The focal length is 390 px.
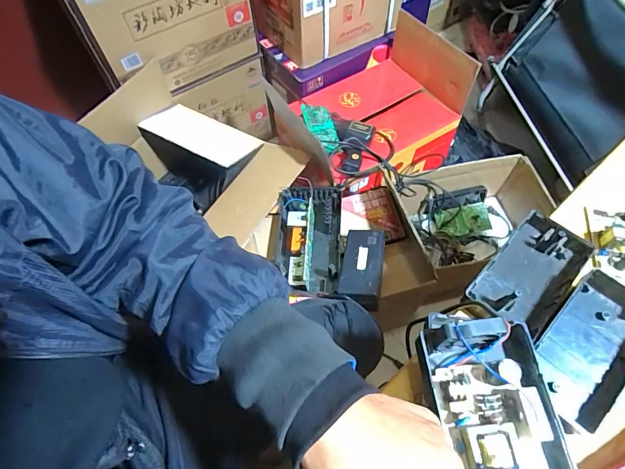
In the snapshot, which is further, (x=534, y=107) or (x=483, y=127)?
(x=483, y=127)

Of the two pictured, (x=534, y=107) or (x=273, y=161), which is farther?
(x=534, y=107)

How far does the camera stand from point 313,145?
2.775 ft

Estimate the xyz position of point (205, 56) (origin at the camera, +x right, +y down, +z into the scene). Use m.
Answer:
(-0.267, -0.446, 0.969)

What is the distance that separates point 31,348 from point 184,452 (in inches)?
11.04

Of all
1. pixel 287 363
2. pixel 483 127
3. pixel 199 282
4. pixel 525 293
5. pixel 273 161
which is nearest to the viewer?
pixel 287 363

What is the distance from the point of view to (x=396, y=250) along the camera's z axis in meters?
0.798

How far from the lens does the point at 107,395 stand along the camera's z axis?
347mm

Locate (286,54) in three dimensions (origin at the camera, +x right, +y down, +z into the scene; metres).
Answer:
(-0.069, -0.471, 1.012)

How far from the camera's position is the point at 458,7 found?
1.546m

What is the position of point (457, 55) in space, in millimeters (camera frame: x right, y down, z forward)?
(333, -411, 887)

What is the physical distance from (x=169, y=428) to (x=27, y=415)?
213 mm

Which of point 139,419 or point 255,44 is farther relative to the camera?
point 255,44

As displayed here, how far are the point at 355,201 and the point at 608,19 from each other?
0.665 metres

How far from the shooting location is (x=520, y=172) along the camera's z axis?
1.027 meters

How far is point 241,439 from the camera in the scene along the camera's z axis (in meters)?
0.493

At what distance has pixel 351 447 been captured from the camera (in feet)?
0.735

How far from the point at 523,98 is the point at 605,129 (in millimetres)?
282

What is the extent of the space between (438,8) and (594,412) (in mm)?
1529

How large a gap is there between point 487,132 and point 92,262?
1.256 m

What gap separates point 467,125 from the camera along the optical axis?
128.6 cm

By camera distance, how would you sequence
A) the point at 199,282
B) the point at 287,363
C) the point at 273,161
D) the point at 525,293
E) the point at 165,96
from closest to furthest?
the point at 287,363 < the point at 199,282 < the point at 525,293 < the point at 273,161 < the point at 165,96

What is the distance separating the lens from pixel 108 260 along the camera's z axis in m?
0.295
